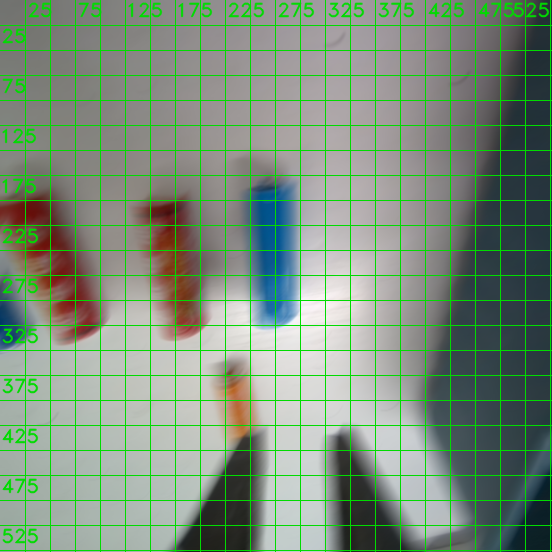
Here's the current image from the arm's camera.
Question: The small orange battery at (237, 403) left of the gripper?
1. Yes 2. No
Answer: 1

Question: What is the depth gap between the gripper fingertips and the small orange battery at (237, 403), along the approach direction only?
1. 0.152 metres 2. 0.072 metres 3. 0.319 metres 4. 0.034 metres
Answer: 4

